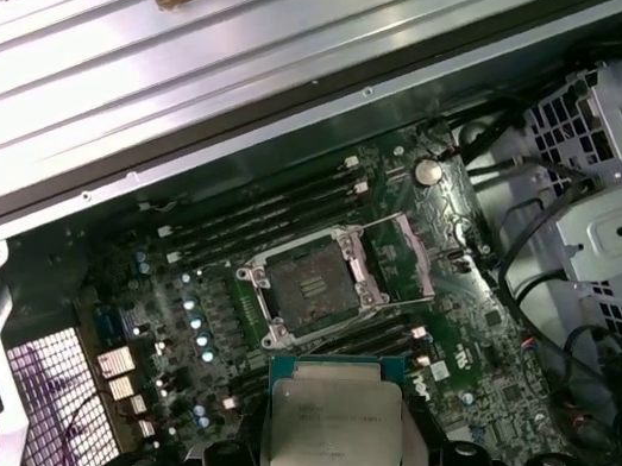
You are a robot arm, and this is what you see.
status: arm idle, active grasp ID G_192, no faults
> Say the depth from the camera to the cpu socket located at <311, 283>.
around 36.1 centimetres
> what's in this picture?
A CPU held in the gripper at the bottom of the frame, above a green motherboard with an open CPU socket inside a metal computer case.
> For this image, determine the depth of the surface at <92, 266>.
around 36.1 centimetres
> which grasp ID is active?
G_192
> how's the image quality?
A bit soft, with glare on the metal.
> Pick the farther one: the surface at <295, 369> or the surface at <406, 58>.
the surface at <406, 58>
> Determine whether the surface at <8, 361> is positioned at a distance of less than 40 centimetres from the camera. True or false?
true
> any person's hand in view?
No, none visible.
